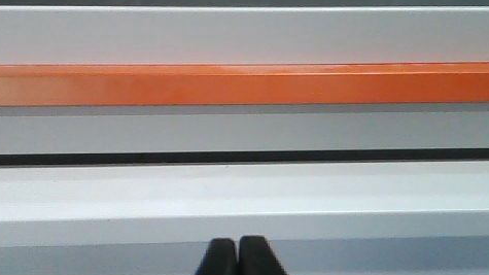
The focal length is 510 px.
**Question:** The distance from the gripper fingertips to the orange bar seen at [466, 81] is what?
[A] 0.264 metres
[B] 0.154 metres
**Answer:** A

